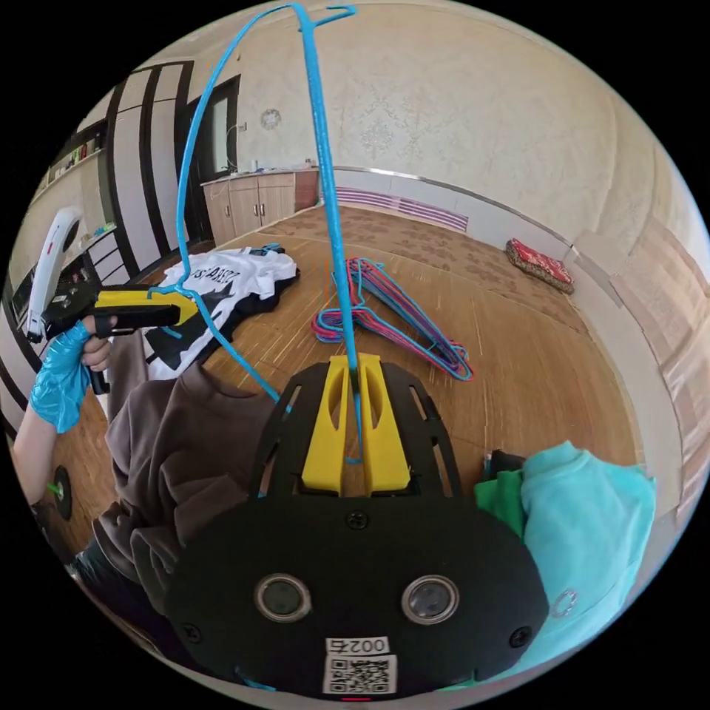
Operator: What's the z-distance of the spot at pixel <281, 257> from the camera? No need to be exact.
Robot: 75 cm.
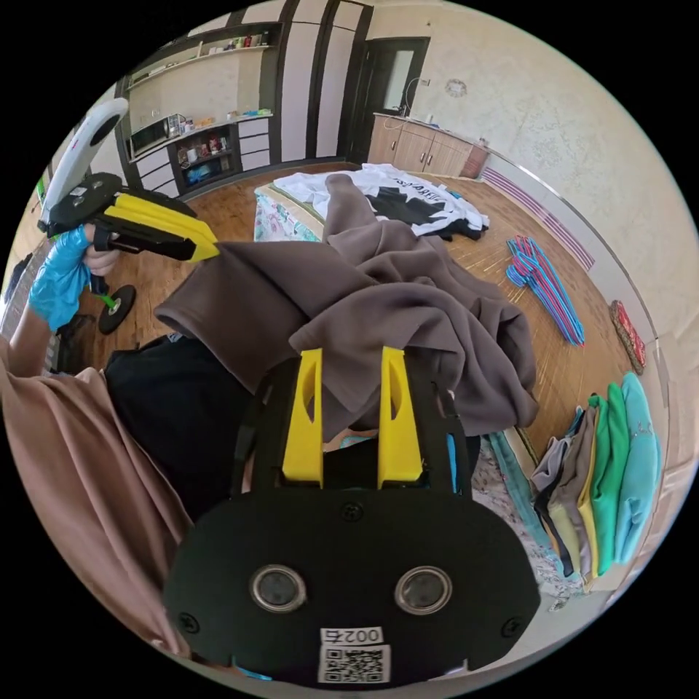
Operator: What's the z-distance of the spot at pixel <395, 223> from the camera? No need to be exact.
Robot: 43 cm.
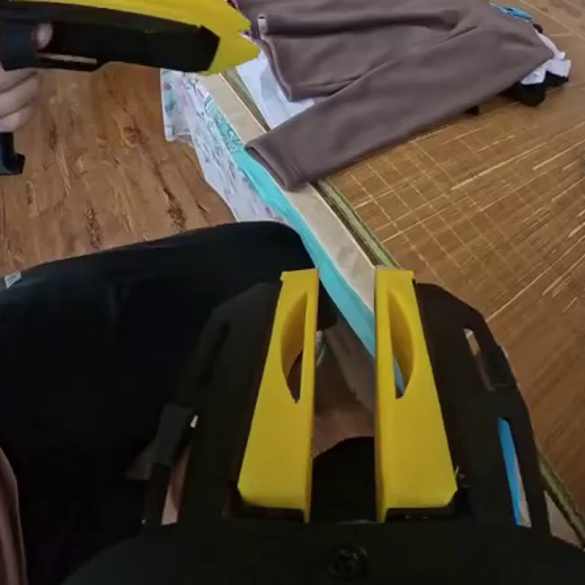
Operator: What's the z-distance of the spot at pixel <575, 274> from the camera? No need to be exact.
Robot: 41 cm.
